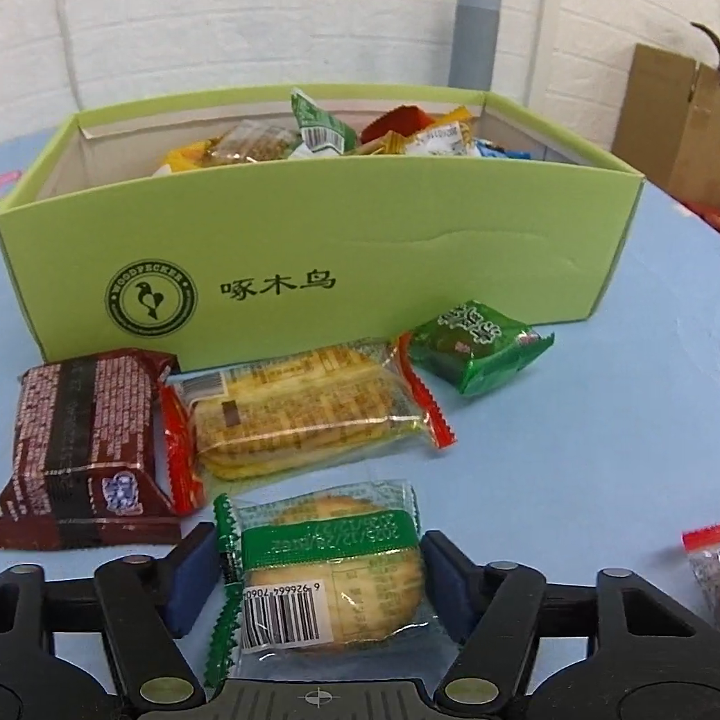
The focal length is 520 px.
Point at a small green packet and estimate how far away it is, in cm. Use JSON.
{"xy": [481, 341], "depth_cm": 19.9}
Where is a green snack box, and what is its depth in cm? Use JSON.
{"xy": [314, 261], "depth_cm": 19.8}
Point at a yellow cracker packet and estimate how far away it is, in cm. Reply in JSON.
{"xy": [301, 415], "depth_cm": 17.9}
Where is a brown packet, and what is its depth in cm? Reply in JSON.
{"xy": [84, 441], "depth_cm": 16.2}
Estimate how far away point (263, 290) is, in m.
0.203
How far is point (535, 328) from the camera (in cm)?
25.6
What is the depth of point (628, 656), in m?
0.062
